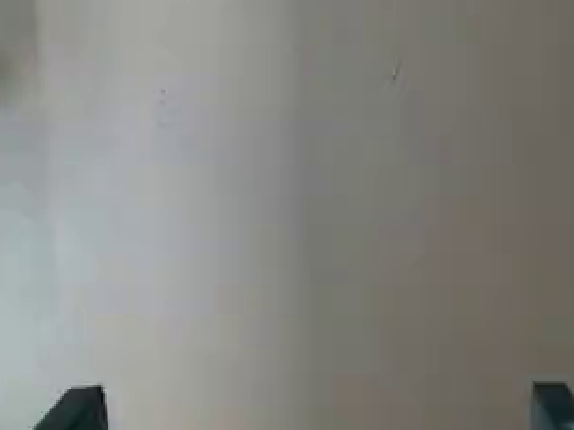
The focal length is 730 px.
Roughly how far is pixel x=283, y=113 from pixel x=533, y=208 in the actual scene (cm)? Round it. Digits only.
22

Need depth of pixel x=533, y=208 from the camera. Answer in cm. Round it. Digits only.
59

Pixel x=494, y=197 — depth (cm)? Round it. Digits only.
59

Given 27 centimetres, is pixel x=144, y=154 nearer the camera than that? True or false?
False

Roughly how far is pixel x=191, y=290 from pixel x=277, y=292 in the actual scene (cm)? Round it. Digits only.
7

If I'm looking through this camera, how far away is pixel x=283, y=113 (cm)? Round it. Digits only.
60

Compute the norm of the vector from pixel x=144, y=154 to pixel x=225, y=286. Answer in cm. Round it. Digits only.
13

